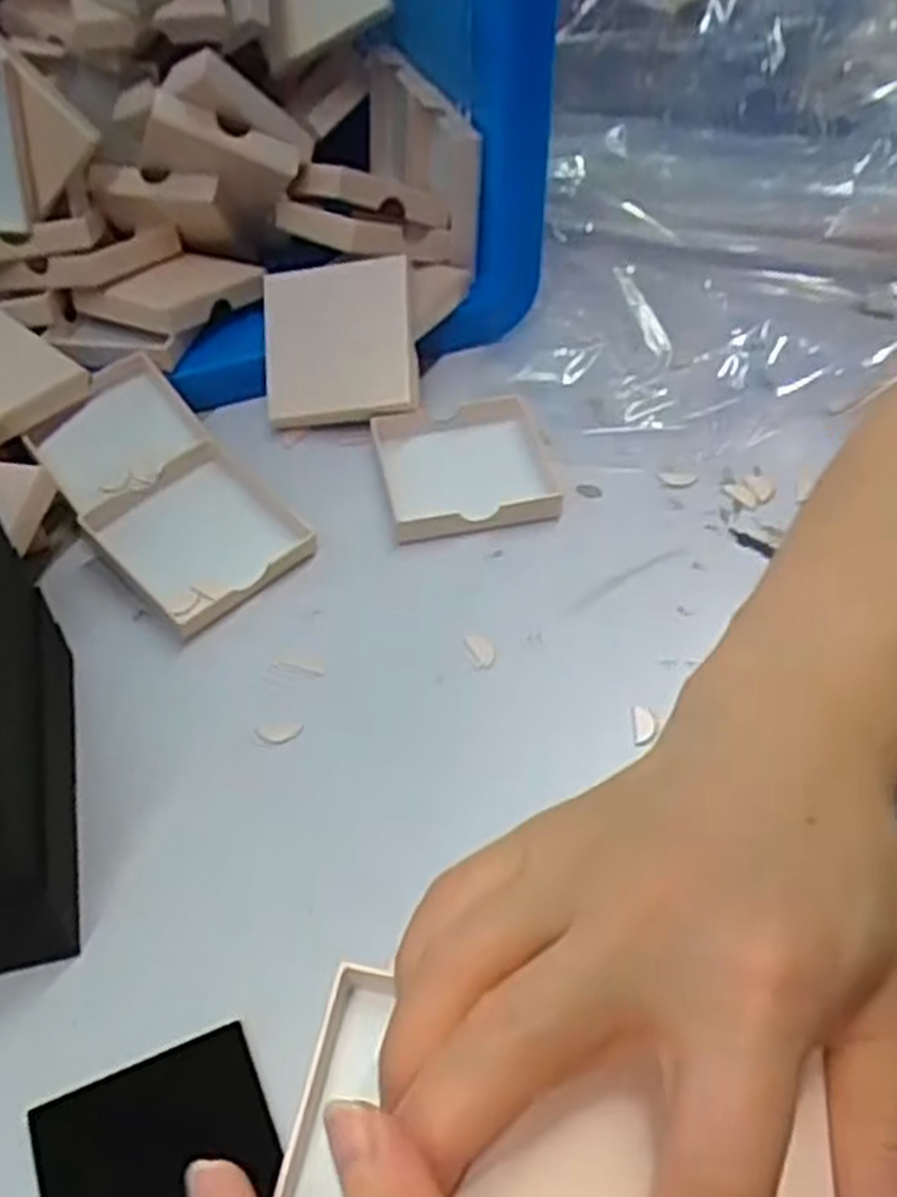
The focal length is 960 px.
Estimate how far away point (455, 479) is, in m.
0.46
